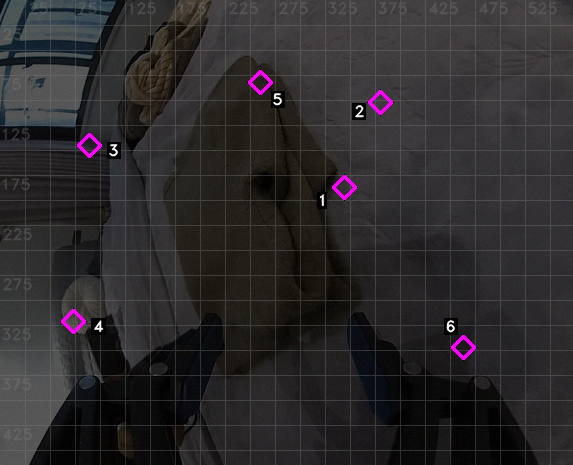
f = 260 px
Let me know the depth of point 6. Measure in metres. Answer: 0.094 m
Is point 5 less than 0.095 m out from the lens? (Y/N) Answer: N
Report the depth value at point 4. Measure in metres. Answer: 1.152 m
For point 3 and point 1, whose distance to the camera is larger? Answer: Point 3
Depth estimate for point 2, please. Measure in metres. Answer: 0.138 m
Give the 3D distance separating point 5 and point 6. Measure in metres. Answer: 0.238 m
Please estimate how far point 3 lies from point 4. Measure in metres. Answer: 1.335 m
